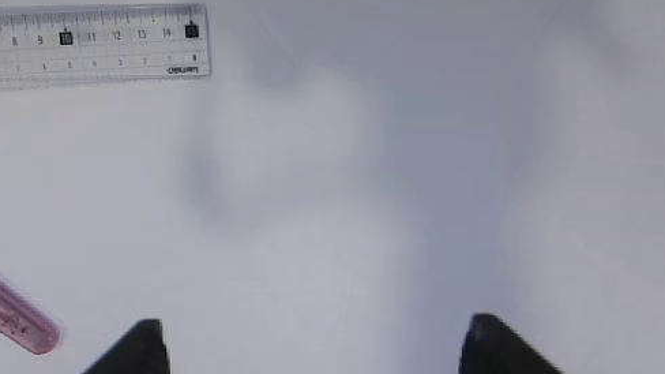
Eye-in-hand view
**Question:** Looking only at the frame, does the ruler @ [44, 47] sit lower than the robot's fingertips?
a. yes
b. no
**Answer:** b. no

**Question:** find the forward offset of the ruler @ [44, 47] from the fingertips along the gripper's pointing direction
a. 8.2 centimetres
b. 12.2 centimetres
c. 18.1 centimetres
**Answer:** c. 18.1 centimetres

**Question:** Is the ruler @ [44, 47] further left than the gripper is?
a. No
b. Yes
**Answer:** b. Yes

